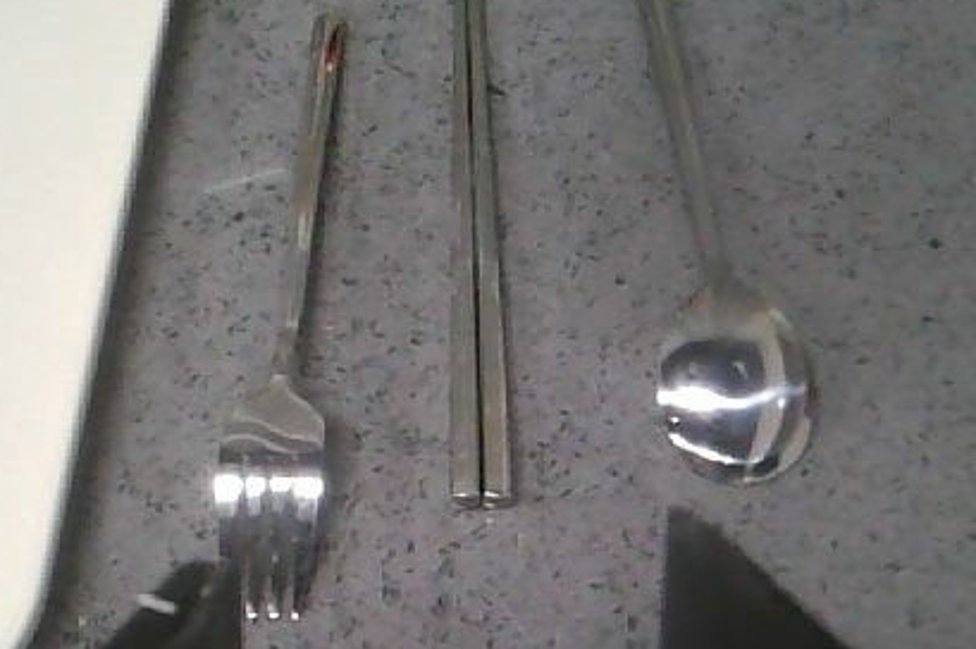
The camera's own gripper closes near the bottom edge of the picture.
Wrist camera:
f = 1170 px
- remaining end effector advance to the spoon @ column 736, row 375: 16.5 cm
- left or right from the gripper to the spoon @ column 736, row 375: Right
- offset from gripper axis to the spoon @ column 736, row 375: Right 6.9 cm, then down 4.2 cm
